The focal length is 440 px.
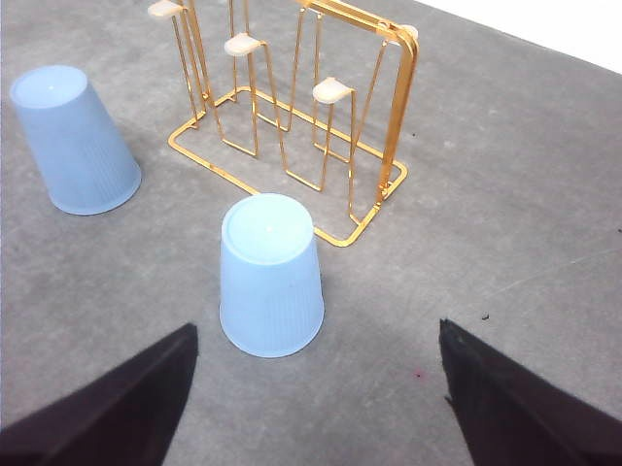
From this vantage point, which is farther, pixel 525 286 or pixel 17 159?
pixel 17 159

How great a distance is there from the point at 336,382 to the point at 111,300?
0.624ft

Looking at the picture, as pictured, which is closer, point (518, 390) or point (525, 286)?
point (518, 390)

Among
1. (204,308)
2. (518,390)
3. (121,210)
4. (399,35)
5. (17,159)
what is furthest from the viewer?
(17,159)

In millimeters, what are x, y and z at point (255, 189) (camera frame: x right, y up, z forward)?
(-64, 42, 434)

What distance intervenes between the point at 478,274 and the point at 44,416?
363 mm

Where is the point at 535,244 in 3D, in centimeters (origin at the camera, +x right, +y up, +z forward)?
(20.1, -1.2, 41.1)

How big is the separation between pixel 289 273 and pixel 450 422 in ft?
0.531

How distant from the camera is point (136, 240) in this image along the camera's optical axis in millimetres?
390

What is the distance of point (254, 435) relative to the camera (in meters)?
0.299

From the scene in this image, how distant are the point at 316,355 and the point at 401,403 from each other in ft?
0.231

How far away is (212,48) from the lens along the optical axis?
58.2cm

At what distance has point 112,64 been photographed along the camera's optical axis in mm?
546

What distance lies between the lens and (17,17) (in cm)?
60.3

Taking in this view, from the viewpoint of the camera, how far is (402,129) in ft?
1.642

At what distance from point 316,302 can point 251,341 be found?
0.179 ft

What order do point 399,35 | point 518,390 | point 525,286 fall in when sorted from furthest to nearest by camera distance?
point 525,286 → point 399,35 → point 518,390

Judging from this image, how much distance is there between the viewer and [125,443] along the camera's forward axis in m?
0.086

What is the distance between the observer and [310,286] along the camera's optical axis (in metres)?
0.298

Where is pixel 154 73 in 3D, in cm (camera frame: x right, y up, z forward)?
(-20.2, 19.4, 54.0)

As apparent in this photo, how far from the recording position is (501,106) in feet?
1.760

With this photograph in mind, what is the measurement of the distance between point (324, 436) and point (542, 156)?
1.233 feet
